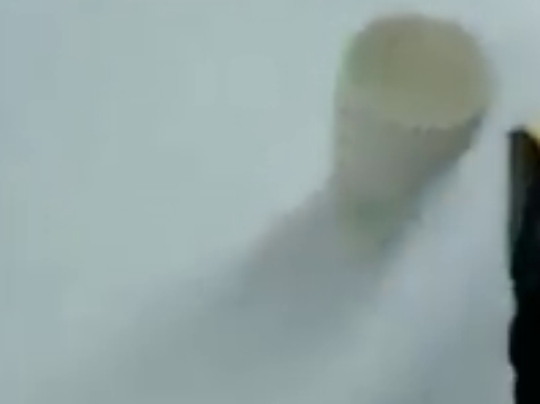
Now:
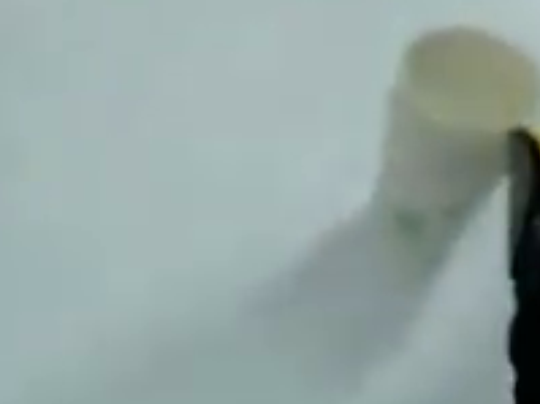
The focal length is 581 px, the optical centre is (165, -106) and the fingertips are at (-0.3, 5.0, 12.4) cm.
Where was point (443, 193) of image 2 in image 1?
[396, 181]
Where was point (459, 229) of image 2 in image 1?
[411, 212]
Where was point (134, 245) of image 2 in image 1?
[101, 237]
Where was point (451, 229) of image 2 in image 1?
[404, 212]
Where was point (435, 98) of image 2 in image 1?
[383, 94]
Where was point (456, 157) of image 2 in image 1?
[404, 149]
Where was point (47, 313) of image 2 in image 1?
[23, 308]
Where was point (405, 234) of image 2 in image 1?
[361, 220]
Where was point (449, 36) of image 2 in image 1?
[397, 27]
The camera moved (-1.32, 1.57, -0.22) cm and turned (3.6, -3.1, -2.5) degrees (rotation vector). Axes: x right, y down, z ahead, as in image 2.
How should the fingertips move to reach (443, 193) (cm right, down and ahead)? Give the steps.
In image 1: (396, 181)
Lens distortion: too large to triangulate
Depth: about 21.0 cm
Right of the camera: about 12.3 cm
Down from the camera: about 13.2 cm
Offset = (right, down, depth) - fingertips = (12.3, 13.2, 21.0) - (-0.3, 5.0, 12.4) = (12.6, 8.2, 8.6) cm
Between the fingers? no
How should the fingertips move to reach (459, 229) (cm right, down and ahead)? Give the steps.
In image 1: (411, 212)
Lens distortion: too large to triangulate
Depth: about 22.7 cm
Right of the camera: about 14.7 cm
Down from the camera: about 16.7 cm
Offset = (right, down, depth) - fingertips = (14.7, 16.7, 22.7) - (-0.3, 5.0, 12.4) = (15.0, 11.7, 10.3) cm
Between the fingers? no
